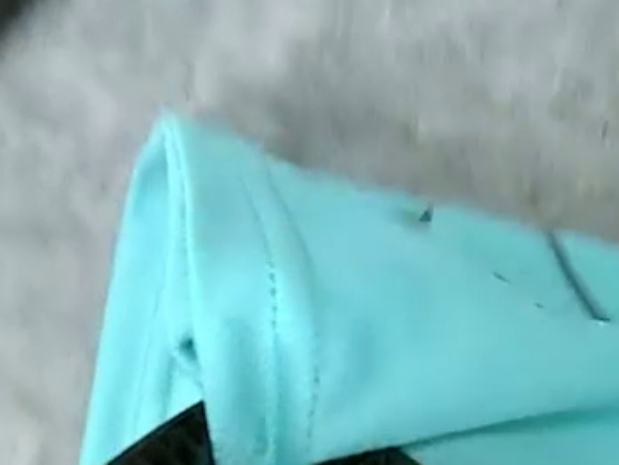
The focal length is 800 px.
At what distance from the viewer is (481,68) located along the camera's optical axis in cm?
19.5

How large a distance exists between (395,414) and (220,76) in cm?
10.7

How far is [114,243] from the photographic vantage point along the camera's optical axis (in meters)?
0.20

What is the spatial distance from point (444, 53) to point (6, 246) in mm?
116

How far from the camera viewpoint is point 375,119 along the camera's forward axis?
195mm

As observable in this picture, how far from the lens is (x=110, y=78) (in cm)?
19.4

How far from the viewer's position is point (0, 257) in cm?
19.6

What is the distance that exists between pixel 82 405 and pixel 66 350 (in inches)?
0.58

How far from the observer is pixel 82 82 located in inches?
7.64

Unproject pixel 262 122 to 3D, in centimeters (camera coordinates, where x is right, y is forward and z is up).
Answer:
(-1.1, 19.5, 2.6)

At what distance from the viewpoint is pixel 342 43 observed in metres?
0.19

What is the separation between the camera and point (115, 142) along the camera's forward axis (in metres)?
0.20

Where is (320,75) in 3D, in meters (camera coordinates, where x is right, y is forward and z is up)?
(0.003, 0.194, 0.037)

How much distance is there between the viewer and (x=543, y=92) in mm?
195

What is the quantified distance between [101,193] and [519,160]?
10.1 cm

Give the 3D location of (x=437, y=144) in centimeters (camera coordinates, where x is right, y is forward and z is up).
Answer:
(3.1, 19.6, 2.1)

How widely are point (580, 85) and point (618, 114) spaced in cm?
1.1
